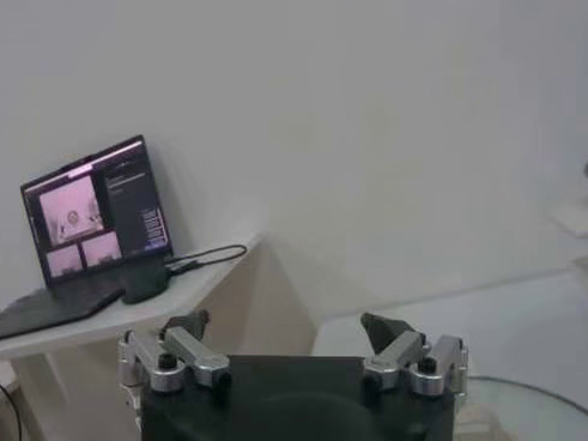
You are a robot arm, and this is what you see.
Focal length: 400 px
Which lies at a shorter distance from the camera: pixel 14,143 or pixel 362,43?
pixel 362,43

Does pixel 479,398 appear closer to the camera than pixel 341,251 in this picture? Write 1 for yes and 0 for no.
1

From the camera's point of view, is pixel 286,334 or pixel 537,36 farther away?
pixel 286,334

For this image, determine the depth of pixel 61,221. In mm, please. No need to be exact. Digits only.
845

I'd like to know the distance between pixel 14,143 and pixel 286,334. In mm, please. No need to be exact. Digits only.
747

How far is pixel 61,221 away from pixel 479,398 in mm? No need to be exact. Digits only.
851

